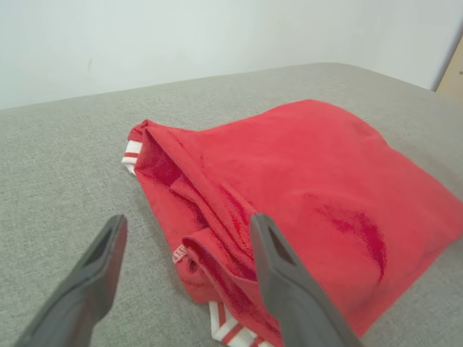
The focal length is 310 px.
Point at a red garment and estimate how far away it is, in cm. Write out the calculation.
Position in the image: (295, 163)
Edges: (205, 130), (381, 313)
Span in the image = sqrt((381 - 205)**2 + (313 - 130)**2) = 254 px
Real span ~ 15.4 cm
Distance = focal length * real span / span in the image = 310 * 15.4 / 254 = 18.8 cm
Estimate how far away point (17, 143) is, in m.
0.279
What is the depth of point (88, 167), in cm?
25.0
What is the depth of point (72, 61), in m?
0.529
